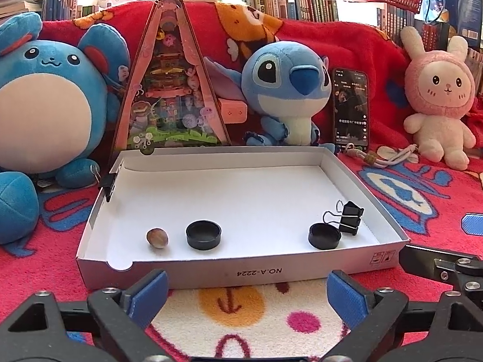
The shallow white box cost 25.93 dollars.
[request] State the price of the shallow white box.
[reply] 25.93 dollars
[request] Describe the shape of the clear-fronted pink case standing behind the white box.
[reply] The case is tall and triangular, narrowing toward the top.
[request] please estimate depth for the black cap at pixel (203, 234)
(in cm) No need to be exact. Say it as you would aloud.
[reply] twenty-nine centimetres
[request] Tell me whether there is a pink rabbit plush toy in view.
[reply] Yes, there is.
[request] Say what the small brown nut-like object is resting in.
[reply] The small brown nut-like object is in the shallow white box.
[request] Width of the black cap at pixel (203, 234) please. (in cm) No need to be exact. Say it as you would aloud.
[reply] three centimetres
